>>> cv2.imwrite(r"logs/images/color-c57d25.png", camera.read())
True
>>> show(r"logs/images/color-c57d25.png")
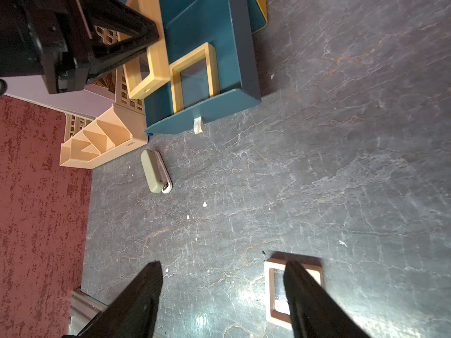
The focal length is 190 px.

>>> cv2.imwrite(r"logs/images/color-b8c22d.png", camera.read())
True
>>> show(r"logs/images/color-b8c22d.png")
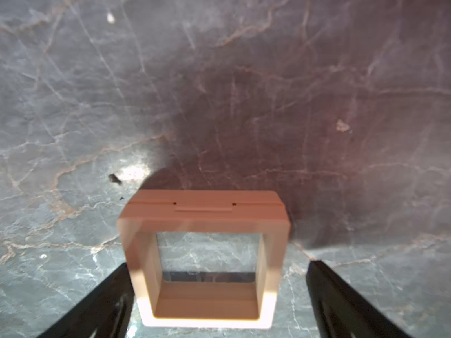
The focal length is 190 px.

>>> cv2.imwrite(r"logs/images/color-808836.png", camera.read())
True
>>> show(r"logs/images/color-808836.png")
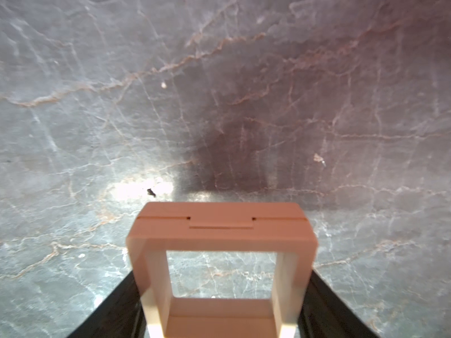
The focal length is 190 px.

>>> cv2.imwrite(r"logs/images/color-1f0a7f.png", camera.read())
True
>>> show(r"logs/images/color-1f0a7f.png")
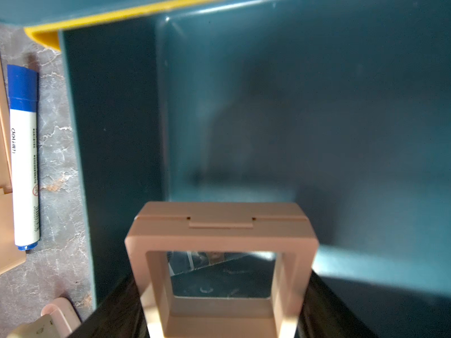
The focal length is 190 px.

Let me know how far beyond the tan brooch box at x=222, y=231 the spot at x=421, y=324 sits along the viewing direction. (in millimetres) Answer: 39 mm
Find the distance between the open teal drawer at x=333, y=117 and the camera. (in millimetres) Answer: 101 mm
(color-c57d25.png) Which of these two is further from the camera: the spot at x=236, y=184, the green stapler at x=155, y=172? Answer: the green stapler at x=155, y=172
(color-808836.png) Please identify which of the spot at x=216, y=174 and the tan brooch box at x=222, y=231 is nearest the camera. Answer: the tan brooch box at x=222, y=231
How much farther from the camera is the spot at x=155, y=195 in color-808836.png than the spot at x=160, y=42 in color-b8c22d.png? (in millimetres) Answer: 53 mm
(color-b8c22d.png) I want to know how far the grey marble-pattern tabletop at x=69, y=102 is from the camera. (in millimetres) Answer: 74 mm
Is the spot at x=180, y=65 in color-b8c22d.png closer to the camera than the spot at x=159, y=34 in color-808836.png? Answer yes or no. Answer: yes
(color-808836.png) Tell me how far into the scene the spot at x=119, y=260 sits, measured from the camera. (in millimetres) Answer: 135 mm
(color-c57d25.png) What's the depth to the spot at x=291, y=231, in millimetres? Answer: 270 mm
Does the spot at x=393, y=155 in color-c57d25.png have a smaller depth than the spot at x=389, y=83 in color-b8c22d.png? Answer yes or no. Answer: no
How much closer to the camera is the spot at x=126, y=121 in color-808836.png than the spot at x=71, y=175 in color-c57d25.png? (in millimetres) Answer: 550 mm
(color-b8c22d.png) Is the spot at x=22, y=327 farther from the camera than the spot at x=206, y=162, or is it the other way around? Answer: the spot at x=22, y=327
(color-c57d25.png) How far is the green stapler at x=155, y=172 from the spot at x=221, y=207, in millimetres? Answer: 163 mm
